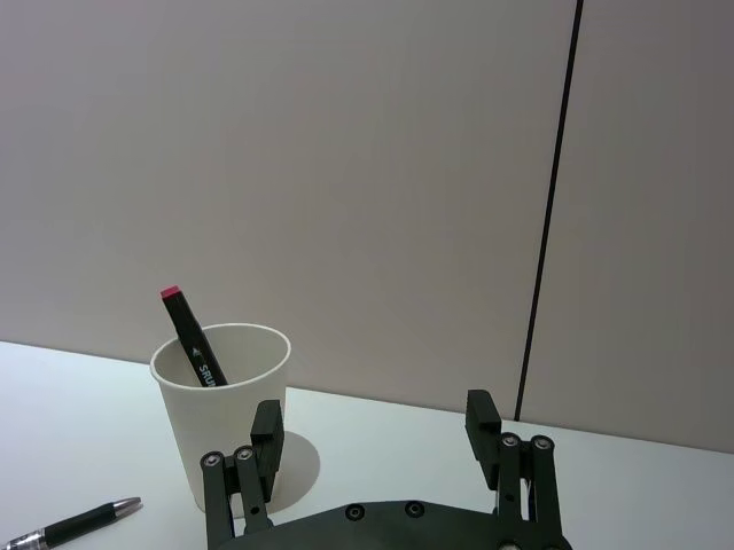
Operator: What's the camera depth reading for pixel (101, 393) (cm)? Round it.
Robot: Close to 45 centimeters.
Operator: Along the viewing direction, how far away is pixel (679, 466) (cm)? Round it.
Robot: I'd say 36 centimeters.
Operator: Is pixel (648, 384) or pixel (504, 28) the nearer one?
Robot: Pixel (504, 28), I think.
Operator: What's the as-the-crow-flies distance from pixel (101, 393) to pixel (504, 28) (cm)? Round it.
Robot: ~49 centimeters
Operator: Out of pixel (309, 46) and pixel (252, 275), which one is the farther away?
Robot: Pixel (252, 275) lies farther out.
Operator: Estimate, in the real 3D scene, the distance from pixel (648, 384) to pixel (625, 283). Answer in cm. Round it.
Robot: It's about 9 centimeters.
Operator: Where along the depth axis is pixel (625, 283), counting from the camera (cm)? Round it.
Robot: I'd say 35 centimeters.
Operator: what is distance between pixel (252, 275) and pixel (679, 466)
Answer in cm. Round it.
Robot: 40 centimeters or so.
